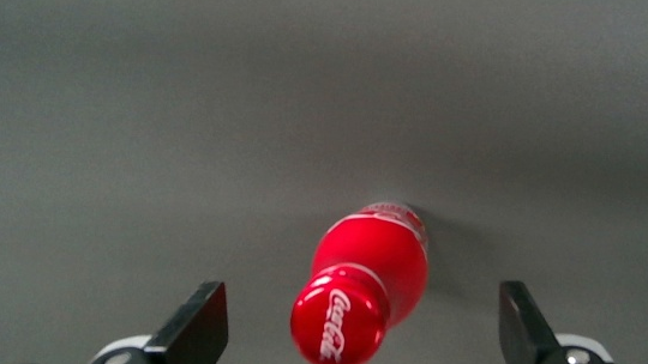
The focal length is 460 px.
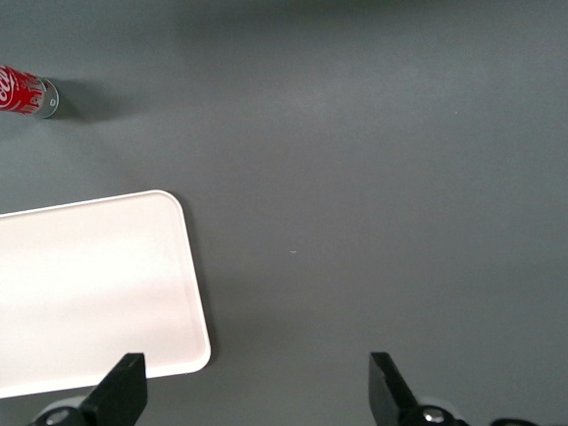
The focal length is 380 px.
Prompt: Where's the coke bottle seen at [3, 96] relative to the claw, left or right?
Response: Left.

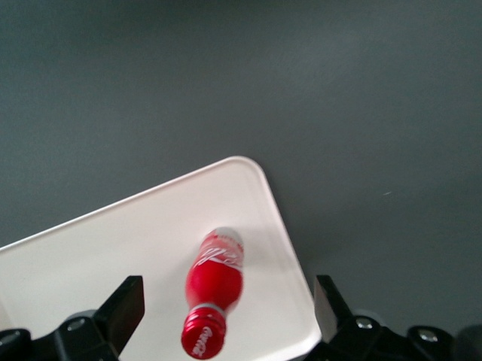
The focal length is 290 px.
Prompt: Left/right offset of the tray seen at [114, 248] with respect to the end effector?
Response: Left 15.5 cm.

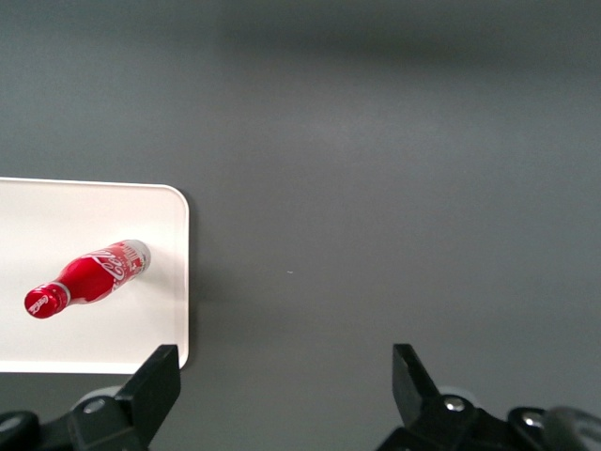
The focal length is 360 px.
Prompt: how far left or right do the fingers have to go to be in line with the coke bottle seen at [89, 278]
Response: Left 20.9 cm.

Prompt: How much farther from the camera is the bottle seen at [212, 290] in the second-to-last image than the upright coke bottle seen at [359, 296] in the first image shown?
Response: 7.9 cm.

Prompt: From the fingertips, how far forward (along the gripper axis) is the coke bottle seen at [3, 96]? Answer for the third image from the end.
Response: 27.4 cm.

